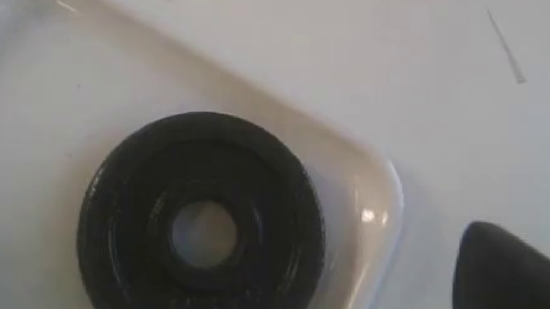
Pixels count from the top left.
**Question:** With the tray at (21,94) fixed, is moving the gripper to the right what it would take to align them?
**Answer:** no

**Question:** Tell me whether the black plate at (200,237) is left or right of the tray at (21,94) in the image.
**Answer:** right

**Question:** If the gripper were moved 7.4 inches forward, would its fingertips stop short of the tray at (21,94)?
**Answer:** no

